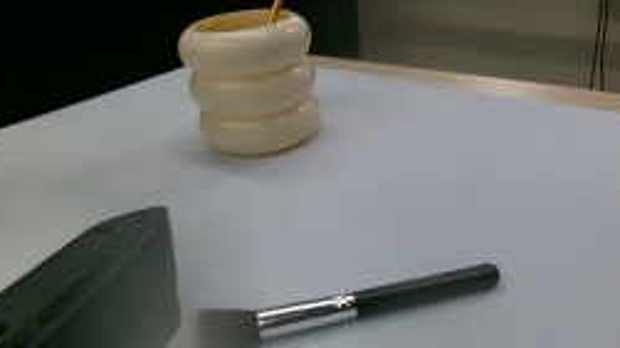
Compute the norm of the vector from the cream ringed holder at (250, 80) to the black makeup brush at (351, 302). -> 21.5cm
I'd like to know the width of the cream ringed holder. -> 9.3cm
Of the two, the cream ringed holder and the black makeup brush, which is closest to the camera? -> The black makeup brush
